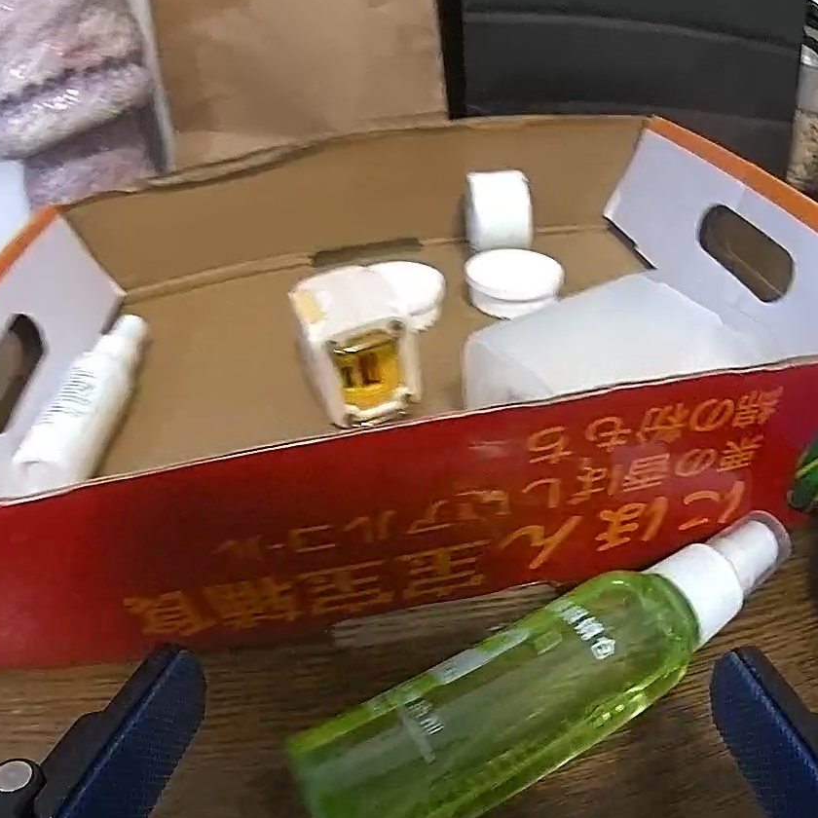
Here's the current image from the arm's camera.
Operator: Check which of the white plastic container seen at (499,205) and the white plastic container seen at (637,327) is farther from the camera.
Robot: the white plastic container seen at (499,205)
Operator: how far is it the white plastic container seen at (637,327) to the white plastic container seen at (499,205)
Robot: 12.1 cm
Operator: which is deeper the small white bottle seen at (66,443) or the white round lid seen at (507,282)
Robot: the white round lid
